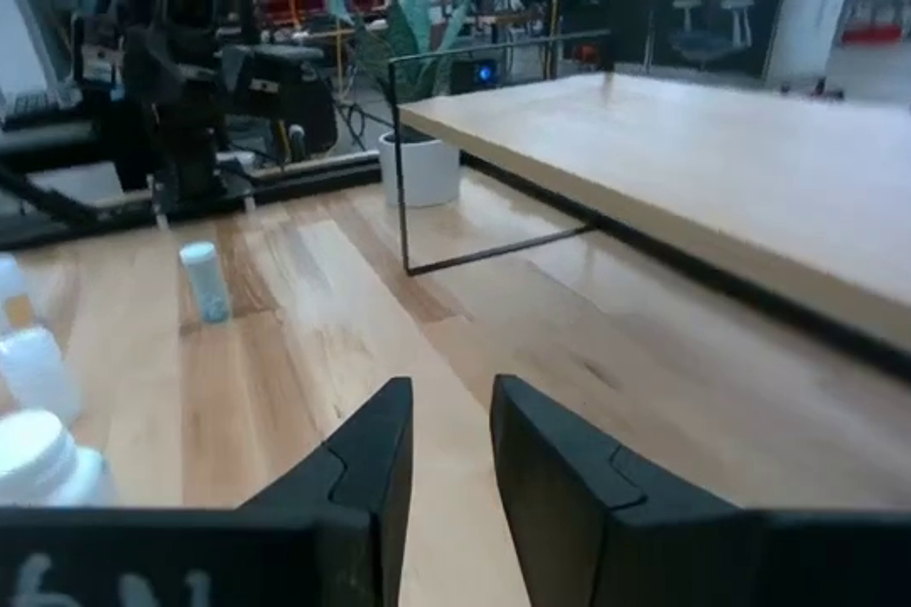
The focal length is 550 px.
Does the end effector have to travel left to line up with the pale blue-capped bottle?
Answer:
Yes.
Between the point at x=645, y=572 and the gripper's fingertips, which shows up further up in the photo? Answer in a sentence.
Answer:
The gripper's fingertips are further up in the photo.
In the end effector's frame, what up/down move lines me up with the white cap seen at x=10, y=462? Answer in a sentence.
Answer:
Go 66 mm down.
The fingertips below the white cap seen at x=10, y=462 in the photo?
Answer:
No.
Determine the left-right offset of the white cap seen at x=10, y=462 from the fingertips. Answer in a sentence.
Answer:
It comes to 154 mm left.
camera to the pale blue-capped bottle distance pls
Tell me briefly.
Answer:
About 420 mm.
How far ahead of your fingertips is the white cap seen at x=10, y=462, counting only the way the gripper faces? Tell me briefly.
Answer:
69 mm more.
